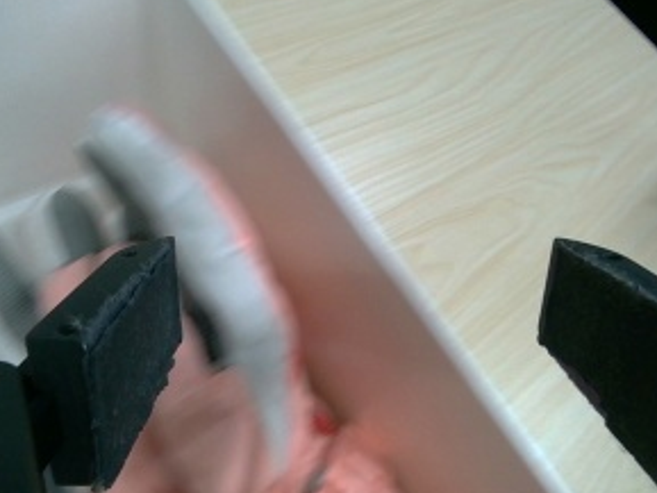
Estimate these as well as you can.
whats closer to the camera the spot at pixel (551, 153) or the spot at pixel (380, 148) -> spot at pixel (380, 148)
Distance, the spot at pixel (380, 148) to the spot at pixel (521, 239), in cm? Leave out the unit. -> 12
In terms of distance to the camera, which is greater: the spot at pixel (610, 471) or the spot at pixel (521, 239)? -> spot at pixel (521, 239)
